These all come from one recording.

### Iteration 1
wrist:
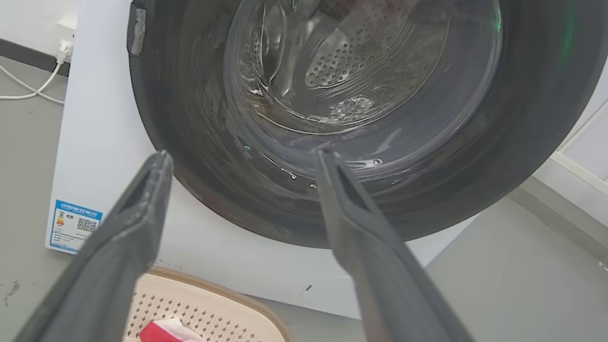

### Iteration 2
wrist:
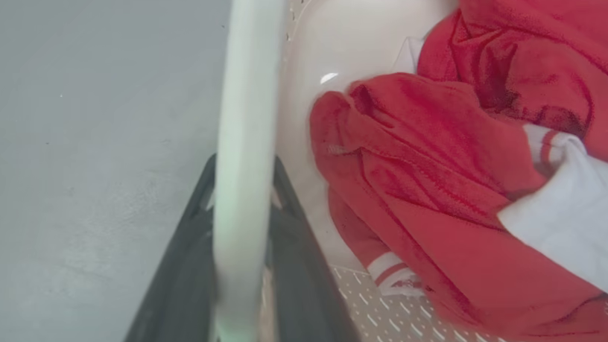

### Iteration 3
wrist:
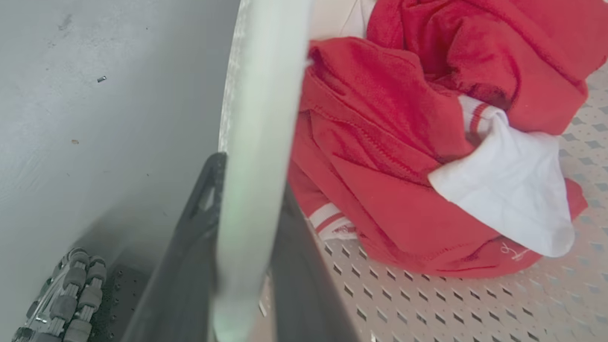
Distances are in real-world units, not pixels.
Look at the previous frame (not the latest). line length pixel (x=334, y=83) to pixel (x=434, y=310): 15.9 cm.
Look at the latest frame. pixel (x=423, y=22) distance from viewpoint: 25.0 cm.
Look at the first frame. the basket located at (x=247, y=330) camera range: 55.1 cm.
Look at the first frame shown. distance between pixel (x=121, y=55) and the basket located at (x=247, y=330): 42.2 cm.
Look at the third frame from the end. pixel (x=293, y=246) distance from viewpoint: 61.8 cm.
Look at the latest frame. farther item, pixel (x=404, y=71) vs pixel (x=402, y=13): Pixel (x=402, y=13).
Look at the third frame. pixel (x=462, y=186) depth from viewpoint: 22.8 cm.
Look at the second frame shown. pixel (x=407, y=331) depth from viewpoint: 24.3 cm.
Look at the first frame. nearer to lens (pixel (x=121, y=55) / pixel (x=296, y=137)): Pixel (x=121, y=55).
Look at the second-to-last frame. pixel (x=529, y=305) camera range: 21.5 cm.
